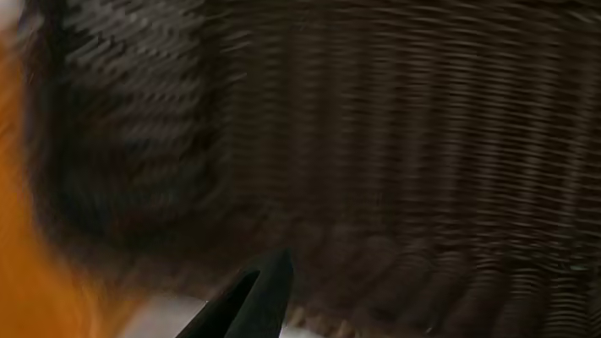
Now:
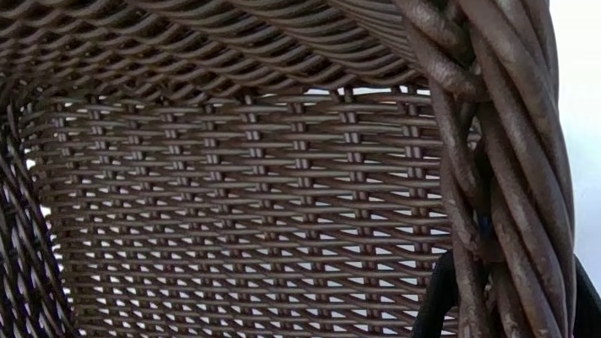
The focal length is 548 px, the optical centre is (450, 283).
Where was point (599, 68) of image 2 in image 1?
out of view
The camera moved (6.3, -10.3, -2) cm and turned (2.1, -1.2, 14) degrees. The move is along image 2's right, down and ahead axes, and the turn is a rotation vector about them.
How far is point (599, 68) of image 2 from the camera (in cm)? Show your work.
Same point in image 1: out of view, so can't triangulate
Depth ≈ 28.0 cm
